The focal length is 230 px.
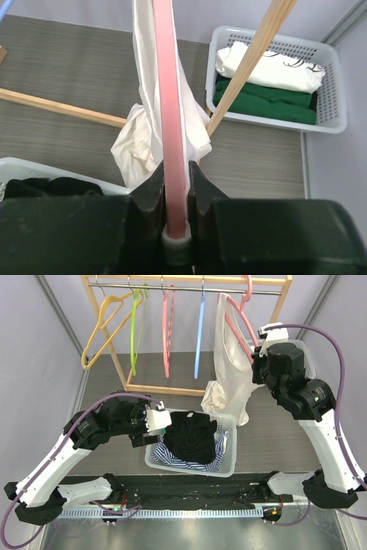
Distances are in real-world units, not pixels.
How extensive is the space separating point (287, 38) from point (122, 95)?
476 mm

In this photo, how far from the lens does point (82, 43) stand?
26.00 inches

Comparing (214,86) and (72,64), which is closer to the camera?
(214,86)

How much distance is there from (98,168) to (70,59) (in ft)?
1.096

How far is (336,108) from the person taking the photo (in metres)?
0.559

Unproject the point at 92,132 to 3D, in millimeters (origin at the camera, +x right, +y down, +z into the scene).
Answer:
(-237, -13, 576)

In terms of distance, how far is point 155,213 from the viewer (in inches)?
2.52

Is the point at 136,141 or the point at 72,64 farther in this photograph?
the point at 72,64

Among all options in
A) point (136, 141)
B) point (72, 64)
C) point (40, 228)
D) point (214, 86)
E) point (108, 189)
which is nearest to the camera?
point (40, 228)

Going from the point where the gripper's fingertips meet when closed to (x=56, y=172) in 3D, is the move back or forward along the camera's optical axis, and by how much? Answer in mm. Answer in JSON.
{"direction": "forward", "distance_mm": 281}

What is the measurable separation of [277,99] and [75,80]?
0.551m

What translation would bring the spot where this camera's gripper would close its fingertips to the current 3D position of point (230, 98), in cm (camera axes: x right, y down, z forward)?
(7.1, -7.5, 18.1)

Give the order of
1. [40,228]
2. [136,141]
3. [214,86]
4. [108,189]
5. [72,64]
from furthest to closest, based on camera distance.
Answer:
[72,64] > [214,86] > [136,141] > [108,189] > [40,228]

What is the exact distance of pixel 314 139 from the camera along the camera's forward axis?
2.050ft

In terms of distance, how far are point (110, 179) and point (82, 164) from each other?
0.078 metres

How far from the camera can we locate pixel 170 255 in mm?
76

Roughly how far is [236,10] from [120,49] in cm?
34.5

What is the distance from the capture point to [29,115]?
574mm

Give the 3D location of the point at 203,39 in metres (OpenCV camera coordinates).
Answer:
(0.058, -0.302, 0.689)

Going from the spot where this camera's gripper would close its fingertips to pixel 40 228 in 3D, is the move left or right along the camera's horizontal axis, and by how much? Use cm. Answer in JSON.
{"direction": "left", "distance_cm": 1.8}

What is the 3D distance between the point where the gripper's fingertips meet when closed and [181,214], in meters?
0.068

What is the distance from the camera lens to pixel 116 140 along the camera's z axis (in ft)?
1.670

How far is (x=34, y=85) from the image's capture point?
0.603 m

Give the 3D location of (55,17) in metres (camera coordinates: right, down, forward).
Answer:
(-0.388, -0.359, 0.667)

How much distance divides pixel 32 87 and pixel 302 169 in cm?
75.9

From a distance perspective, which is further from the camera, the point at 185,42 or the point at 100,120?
the point at 185,42

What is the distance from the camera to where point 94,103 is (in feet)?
1.976
